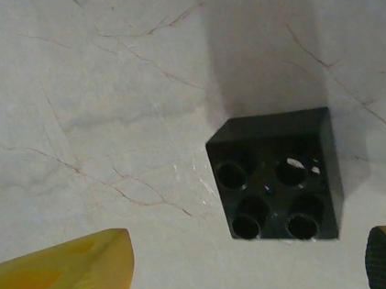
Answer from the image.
What's the left-right separation from the fingertips to the black lego @ (276,175) in cm? Number only. Count left as positive.
-0.7
How far ahead of the fingertips, in the direction they point, is the black lego @ (276,175) in cm? Number only.
0.9
